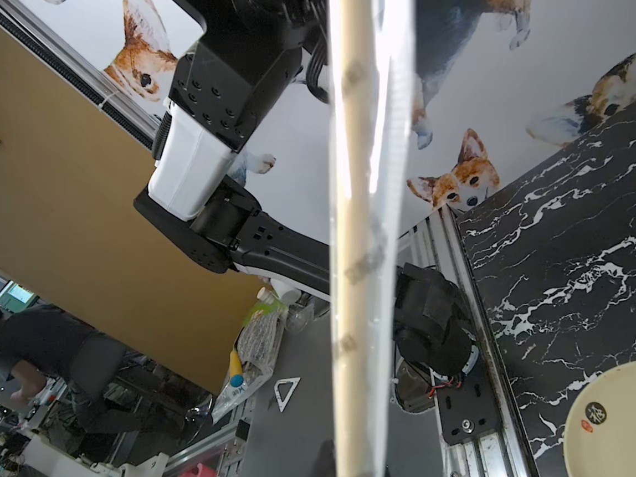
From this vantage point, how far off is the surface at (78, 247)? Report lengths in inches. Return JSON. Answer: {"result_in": 40.2}
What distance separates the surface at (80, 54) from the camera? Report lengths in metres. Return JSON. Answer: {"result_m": 0.612}
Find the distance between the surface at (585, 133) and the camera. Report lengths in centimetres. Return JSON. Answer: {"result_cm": 53.6}
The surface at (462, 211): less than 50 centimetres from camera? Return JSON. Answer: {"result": false}
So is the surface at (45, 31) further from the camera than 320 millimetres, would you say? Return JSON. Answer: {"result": true}
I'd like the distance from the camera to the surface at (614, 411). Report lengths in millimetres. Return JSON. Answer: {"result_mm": 307}
